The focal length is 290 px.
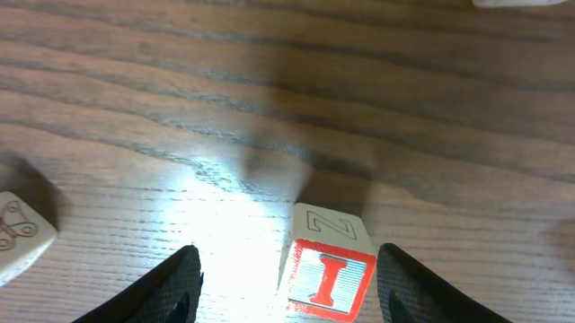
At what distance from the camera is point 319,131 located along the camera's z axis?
0.12 meters

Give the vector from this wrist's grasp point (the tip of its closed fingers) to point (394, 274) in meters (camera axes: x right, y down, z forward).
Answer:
(0.031, -0.003, -0.015)

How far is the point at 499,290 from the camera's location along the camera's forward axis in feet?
0.44

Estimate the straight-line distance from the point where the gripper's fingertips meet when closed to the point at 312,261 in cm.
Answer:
1.0

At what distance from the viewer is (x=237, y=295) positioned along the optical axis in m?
0.14

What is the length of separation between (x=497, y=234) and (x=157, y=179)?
151mm

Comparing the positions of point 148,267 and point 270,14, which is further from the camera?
point 148,267

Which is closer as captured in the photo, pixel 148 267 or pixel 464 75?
pixel 464 75

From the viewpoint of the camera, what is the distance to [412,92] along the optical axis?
4.47 inches

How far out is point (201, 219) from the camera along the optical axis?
0.431ft

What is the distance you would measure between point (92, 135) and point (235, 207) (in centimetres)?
6.8

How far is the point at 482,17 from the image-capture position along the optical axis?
10.6 cm

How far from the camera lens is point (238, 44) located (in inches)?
4.40

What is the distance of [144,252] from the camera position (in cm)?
13.7

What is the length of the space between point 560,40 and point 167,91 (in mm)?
150

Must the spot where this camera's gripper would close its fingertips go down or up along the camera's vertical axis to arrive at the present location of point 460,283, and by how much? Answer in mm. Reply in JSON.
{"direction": "down", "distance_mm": 23}

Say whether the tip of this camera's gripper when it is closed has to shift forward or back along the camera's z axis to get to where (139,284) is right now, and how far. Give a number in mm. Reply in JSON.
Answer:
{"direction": "back", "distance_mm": 28}

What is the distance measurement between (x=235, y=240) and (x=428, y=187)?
0.09 meters

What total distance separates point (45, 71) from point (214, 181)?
0.08 metres

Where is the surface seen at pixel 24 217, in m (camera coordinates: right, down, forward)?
(-0.115, 0.026, 0.128)

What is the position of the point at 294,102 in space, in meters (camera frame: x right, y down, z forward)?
(0.004, -0.023, 0.116)

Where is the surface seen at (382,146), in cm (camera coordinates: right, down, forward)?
(4.0, -0.6, 11.9)

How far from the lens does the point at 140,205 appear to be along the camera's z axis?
0.430ft

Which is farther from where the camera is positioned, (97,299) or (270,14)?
(97,299)

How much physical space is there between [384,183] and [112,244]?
0.13 m
